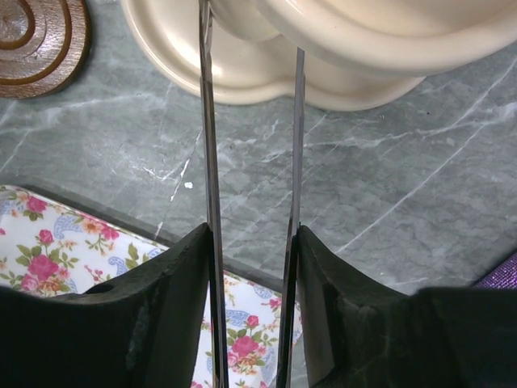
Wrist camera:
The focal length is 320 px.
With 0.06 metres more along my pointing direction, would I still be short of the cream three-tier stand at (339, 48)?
no
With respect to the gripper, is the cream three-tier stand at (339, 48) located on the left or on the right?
right
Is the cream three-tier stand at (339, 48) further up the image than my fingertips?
yes
